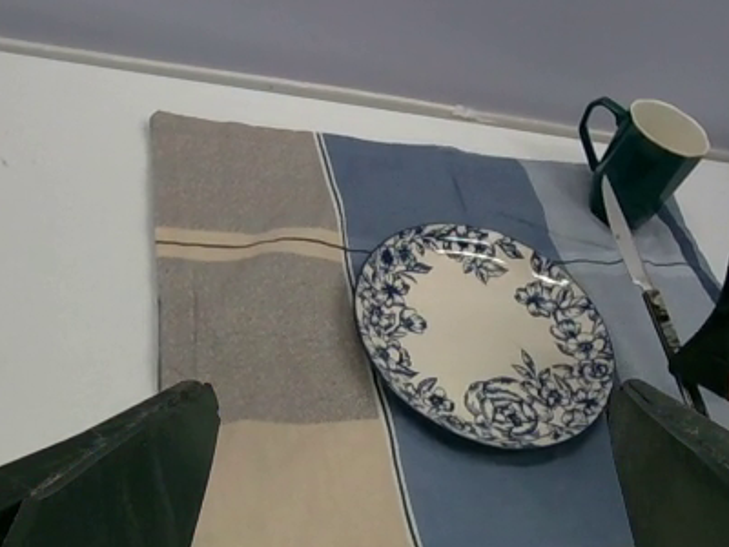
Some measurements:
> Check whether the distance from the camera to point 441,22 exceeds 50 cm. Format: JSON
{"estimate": true}
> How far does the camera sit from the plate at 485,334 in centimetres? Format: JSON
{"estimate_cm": 55.6}
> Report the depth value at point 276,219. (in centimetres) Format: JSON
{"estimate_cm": 58.7}
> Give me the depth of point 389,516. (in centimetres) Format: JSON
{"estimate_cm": 43.8}
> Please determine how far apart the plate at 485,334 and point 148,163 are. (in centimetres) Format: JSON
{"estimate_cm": 30.4}
